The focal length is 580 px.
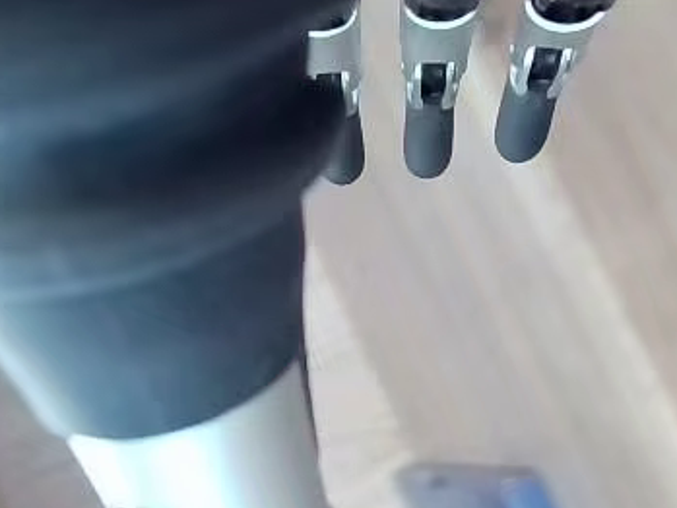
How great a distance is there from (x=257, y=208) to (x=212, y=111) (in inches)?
0.42

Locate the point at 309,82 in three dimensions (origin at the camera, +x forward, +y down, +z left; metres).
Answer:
(0.073, -0.021, 0.004)

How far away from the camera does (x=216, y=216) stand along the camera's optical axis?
61 mm

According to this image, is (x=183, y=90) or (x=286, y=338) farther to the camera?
(x=286, y=338)

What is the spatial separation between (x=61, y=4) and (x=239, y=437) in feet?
0.21

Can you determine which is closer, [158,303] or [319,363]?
[158,303]

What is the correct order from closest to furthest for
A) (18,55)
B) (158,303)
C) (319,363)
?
(18,55) < (158,303) < (319,363)

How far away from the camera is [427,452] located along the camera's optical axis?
525 millimetres

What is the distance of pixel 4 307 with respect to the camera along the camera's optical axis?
0.204 feet

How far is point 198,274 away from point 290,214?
1.3 cm

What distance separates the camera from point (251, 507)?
99mm

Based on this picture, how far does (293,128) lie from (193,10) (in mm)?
17

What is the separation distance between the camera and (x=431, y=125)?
166 millimetres

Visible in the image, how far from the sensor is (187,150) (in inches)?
2.44

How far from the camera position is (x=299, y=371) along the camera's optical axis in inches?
3.87

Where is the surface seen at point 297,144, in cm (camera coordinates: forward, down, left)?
(7.0, -1.3, 0.5)

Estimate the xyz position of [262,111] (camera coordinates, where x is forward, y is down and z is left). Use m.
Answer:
(0.066, -0.015, 0.008)

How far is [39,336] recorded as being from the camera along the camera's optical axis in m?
0.07

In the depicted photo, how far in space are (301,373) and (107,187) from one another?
0.05 m

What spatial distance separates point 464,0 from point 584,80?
2.164ft

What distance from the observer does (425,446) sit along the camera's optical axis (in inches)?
20.57

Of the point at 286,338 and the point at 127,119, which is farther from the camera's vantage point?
the point at 286,338

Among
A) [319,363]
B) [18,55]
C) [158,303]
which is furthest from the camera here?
[319,363]
